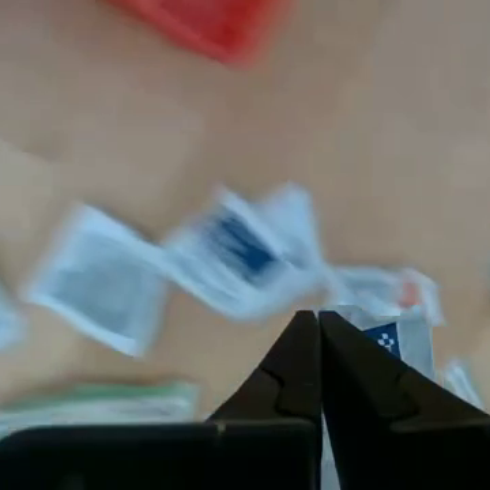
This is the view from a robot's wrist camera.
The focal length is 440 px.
For a two-finger grasp, how wide is the small packet at (98,283)? 5.3 cm
what is distance of the small packet at (98,283) to the camera 19.1 cm
